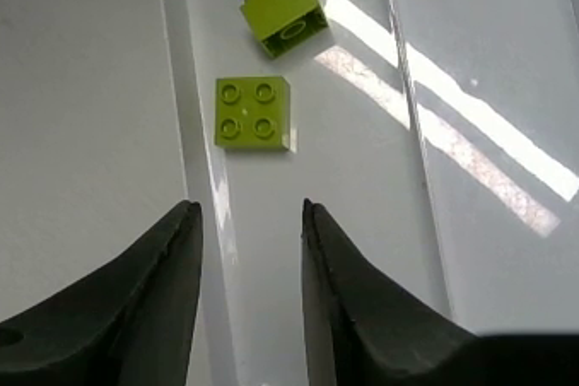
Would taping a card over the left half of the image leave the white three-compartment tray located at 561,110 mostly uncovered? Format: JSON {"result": "yes"}
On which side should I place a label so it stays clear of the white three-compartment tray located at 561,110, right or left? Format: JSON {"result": "left"}
